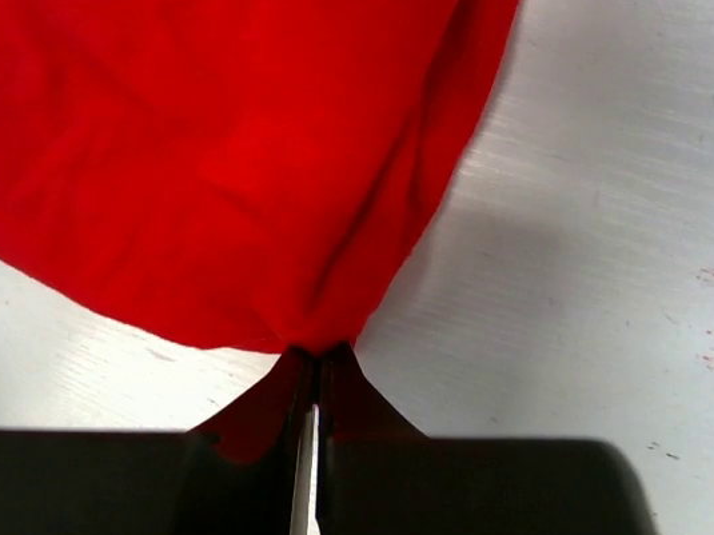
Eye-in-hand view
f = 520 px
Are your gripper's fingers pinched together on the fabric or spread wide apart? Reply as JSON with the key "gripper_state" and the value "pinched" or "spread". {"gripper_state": "pinched"}
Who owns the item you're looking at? Can't tell from the photo.
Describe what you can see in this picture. A dark two-fingered gripper is pinching the edge of a bright red cloth over a pale, scuffed surface with small reddish marks.
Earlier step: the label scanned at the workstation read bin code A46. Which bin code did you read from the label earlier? The bin code was A46.
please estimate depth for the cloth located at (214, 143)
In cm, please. 12.7
